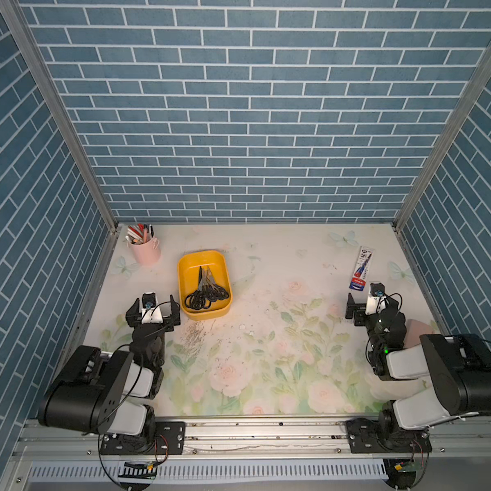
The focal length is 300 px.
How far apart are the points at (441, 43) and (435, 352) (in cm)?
78.8
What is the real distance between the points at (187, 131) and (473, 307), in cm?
101.1
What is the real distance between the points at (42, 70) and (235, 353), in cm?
94.4
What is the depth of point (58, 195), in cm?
91.3
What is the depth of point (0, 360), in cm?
68.8
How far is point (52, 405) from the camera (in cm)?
43.4
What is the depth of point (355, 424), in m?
0.766
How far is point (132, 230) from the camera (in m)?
1.057
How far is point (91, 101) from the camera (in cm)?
89.1
